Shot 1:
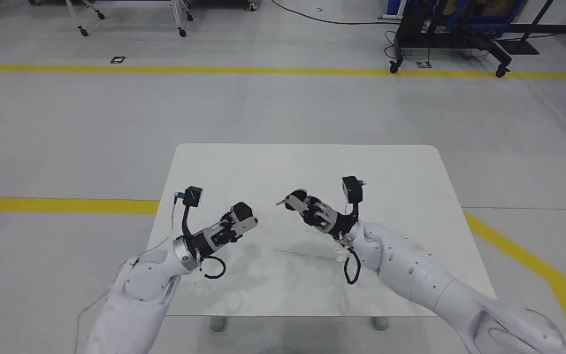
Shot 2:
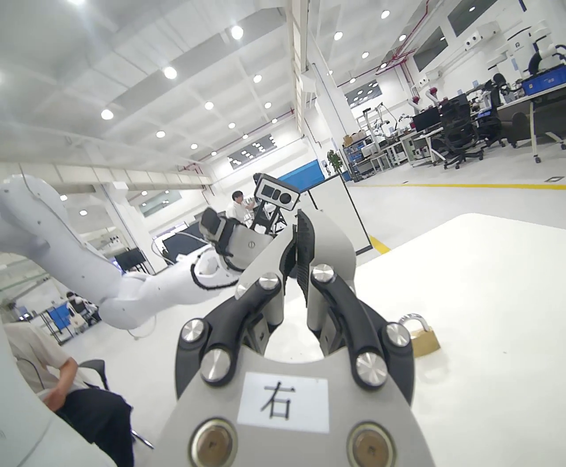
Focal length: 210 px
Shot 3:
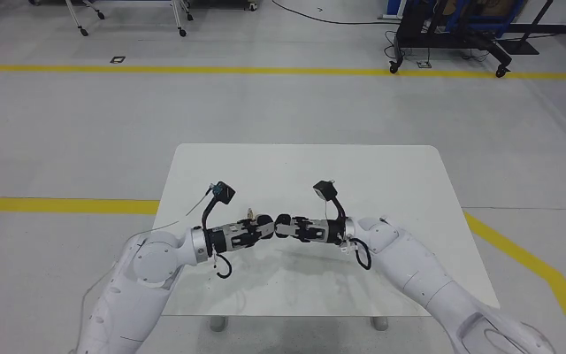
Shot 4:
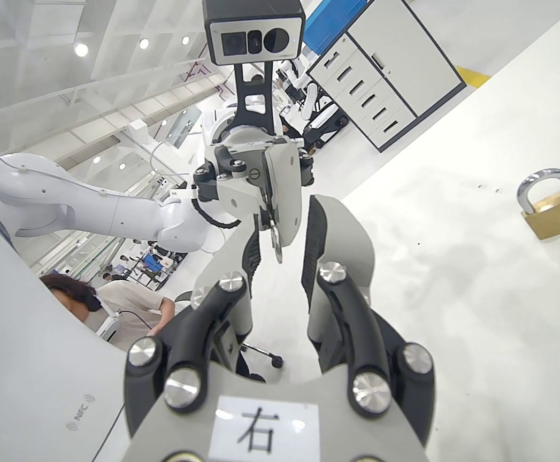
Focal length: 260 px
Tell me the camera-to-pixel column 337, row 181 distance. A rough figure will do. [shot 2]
About 2.2m.
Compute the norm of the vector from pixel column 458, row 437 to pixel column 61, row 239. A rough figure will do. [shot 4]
Roughly 7.0m in a straight line.
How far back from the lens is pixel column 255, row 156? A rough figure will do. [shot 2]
The depth is 7.0m.
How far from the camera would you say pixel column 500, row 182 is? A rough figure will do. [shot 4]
Somewhere near 0.3m.
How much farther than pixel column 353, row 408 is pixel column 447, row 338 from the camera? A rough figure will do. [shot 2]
Close to 0.2m.
